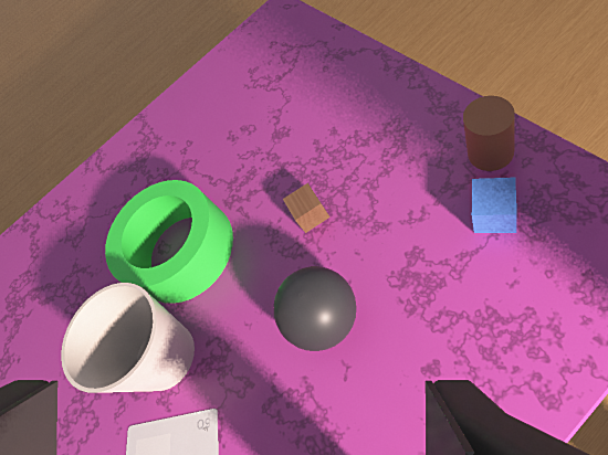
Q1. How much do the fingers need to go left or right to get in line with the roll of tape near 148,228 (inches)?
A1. I need to move sideways to line up with the roll of tape near 148,228, and the move is 6.6 inches left.

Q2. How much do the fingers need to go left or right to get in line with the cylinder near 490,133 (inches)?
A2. I need to move sideways to line up with the cylinder near 490,133, and the move is 5.9 inches right.

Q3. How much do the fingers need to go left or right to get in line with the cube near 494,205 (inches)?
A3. I need to move sideways to line up with the cube near 494,205, and the move is 5.9 inches right.

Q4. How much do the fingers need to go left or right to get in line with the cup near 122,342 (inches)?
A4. I need to move sideways to line up with the cup near 122,342, and the move is 6.6 inches left.

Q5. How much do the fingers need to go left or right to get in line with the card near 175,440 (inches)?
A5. I need to move sideways to line up with the card near 175,440, and the move is 4.3 inches left.

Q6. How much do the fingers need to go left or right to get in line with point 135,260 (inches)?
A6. I need to move sideways to line up with point 135,260, and the move is 6.7 inches left.

